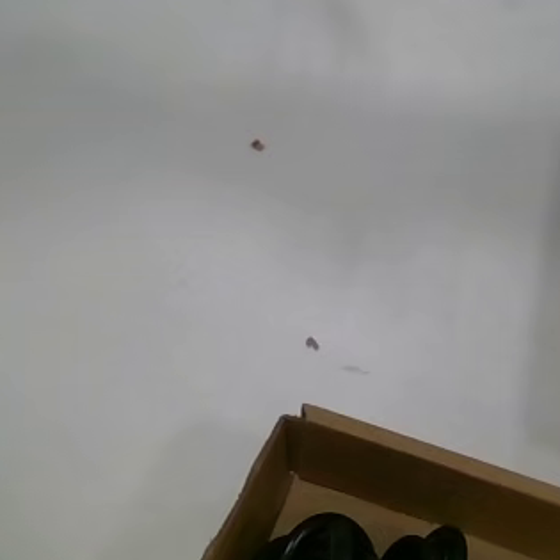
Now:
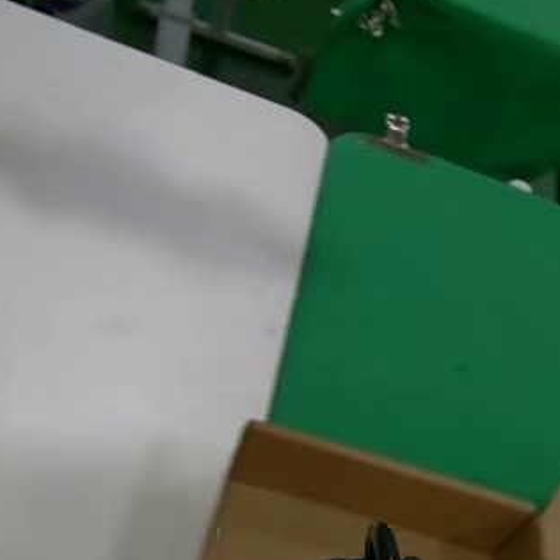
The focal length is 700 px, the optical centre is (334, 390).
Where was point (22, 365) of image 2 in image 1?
[436, 39]
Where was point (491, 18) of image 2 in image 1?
out of view
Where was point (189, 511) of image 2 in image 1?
out of view
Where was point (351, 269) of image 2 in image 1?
out of view
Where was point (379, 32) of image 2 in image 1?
out of view
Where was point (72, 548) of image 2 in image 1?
[521, 178]
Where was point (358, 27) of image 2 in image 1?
out of view
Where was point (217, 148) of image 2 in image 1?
out of view
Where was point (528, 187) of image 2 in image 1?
out of view
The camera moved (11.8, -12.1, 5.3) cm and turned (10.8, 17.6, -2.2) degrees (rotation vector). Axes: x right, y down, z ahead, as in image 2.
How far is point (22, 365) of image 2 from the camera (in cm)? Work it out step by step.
Same point in image 1: (436, 39)
Lens distortion: small
With the camera's turn undone = (436, 39) rotated by (-10.8, -17.6, 2.2) degrees = (229, 192)
Shift in x = 229 - 22 = 207 px
Pixels from centre = 229 - 334 = -105 px
Depth = (focal length · move right - pixels from centre · move ahead) / shift = (700 · 11.8 - (-105) · 5.3) / 207 = (8260 - (-556.5)) / 207 = 8816.5 / 207 = 42.6 cm
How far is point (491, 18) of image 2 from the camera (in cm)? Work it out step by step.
Same point in image 1: out of view, so can't triangulate
Depth by eye ≈ 106.7 cm
